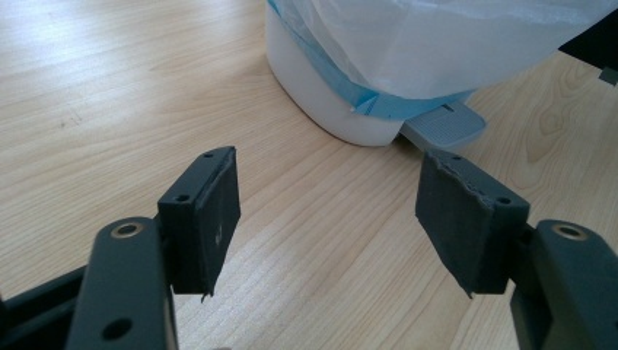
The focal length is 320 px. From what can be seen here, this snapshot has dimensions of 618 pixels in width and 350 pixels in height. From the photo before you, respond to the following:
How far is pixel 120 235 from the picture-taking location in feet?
0.24

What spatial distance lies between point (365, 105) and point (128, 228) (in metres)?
0.17

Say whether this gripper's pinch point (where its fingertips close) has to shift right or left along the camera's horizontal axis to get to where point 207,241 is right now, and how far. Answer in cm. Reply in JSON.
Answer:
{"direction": "left", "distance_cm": 3.1}

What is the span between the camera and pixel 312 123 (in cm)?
26.6

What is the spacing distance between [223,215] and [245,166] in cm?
13.2

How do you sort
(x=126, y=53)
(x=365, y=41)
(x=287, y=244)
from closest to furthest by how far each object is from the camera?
(x=365, y=41) < (x=287, y=244) < (x=126, y=53)

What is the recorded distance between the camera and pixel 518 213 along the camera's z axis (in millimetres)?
74

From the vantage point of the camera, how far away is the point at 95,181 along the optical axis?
7.82 inches

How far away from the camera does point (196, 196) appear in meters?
0.08

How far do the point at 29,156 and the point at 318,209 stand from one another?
7.46 inches

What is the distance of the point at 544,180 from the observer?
0.27 meters

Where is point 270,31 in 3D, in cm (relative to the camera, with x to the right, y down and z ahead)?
(-3.4, -12.6, 27.7)

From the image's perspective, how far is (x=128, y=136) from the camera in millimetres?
226

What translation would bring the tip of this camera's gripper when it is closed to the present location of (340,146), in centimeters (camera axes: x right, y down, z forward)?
(2.0, -1.8, 14.6)

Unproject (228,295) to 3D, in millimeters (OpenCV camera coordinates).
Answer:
(-43, 64, 168)

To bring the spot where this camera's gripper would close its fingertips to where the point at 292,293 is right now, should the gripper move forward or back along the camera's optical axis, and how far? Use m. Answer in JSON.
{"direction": "forward", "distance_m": 0.066}

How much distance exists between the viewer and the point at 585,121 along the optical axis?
0.34 m

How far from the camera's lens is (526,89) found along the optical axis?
0.36 metres

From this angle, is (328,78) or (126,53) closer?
(328,78)

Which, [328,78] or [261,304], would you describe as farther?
[328,78]

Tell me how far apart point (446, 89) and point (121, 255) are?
0.19 meters

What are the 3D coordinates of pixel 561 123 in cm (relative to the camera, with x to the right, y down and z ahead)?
(26.6, -5.5, 33.0)

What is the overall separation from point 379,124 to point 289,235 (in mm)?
106

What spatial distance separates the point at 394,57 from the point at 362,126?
2.91 inches

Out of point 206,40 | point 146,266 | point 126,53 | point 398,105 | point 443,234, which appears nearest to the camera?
point 146,266

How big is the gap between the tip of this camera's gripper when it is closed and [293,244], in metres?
0.10

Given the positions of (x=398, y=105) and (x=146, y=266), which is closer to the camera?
(x=146, y=266)
